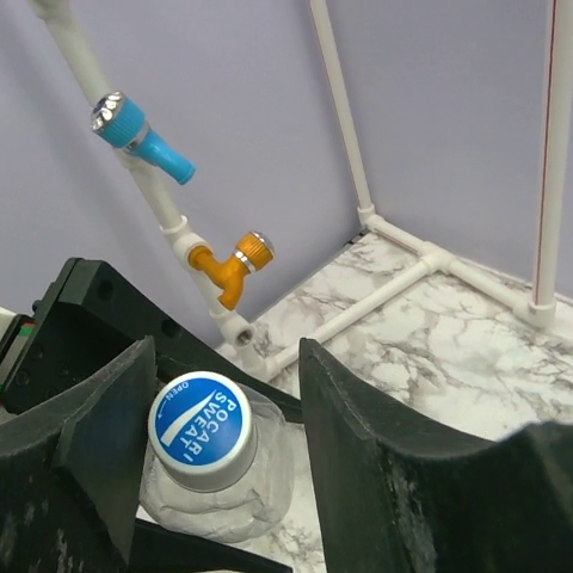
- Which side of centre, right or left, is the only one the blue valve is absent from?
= right
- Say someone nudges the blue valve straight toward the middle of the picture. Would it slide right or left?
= right
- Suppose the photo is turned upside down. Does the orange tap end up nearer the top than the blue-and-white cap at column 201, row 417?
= no
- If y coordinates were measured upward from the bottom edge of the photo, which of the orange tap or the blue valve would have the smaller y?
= the orange tap
